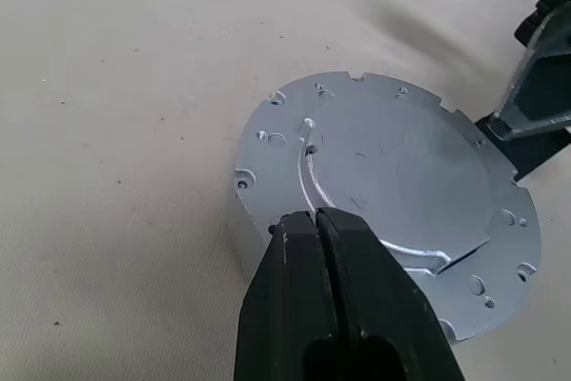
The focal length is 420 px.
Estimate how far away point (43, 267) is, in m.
0.119
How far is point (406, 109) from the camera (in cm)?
14.8
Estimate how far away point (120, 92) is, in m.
0.162
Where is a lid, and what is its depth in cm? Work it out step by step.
Pixel: (394, 174)
Edge pixels: (250, 116), (537, 269)
Size in the image = √((537 − 250)² + (269 − 116)²) = 325 px
Real size ≈ 9.7 cm
Distance = focal length × real size / size in the image = 420 × 9.7 / 325 = 12.5 cm
